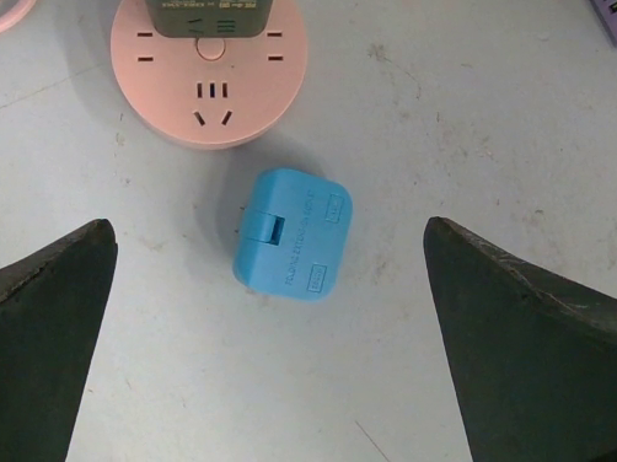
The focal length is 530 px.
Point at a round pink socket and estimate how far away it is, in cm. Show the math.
Position in the image: (210, 87)
Edges: (113, 66), (304, 71)
Size in the image = sqrt((304 - 113)^2 + (71 - 66)^2) = 191 px
True size ≈ 9.7 cm
Distance from the camera = focal length * true size / size in the image = 530 * 9.7 / 191 = 26.9 cm
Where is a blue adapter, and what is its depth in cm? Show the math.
Position in the image: (298, 216)
Edges: (278, 296), (308, 175)
Size in the image = sqrt((308 - 278)^2 + (296 - 175)^2) = 125 px
True size ≈ 6.4 cm
Distance from the camera = focal length * true size / size in the image = 530 * 6.4 / 125 = 27.1 cm
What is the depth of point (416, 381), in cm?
30.2
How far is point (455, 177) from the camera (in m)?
0.31
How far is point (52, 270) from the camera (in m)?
0.11
